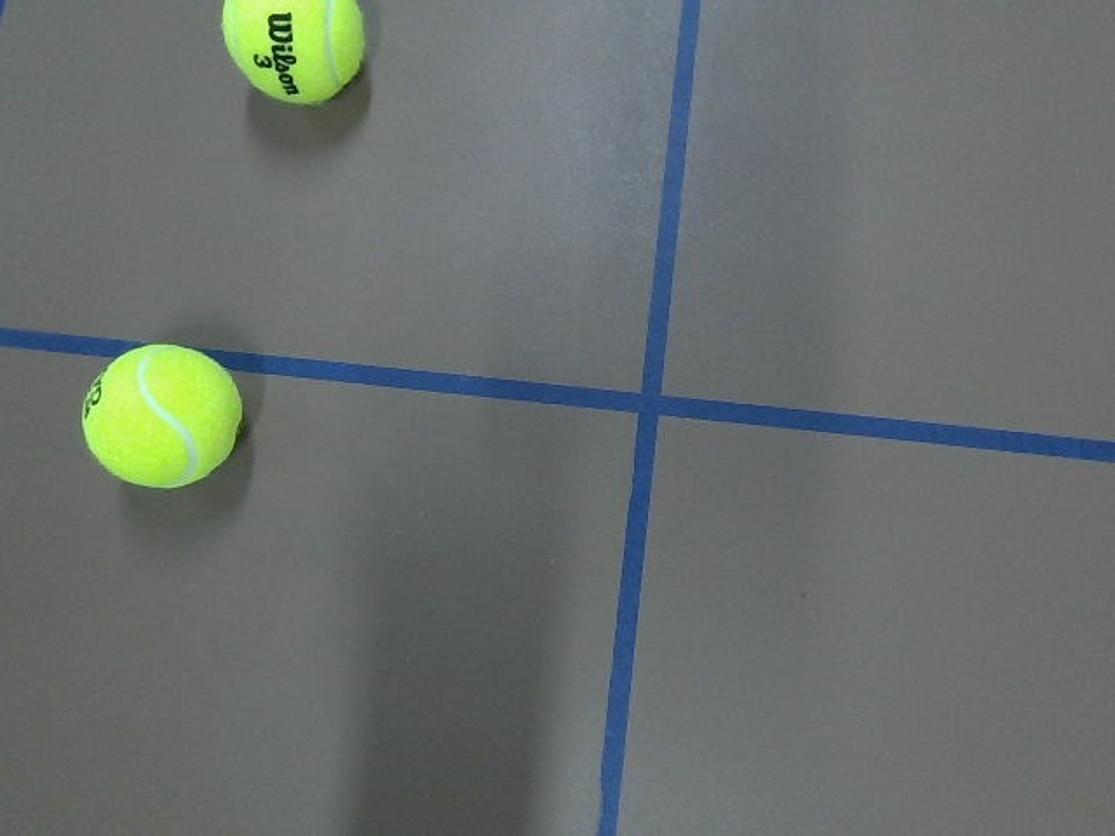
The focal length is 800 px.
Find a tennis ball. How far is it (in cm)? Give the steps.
Position in the image: (161, 413)
Edges: (162, 345), (162, 486)
Span in the image = 486 − 345 = 141 px
True span ≈ 6.4 cm
Depth = focal length × true span ÷ span in the image = 800 × 6.4 ÷ 141 = 36.3 cm
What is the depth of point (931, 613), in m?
0.38
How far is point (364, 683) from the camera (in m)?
0.39
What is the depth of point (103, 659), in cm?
40.0
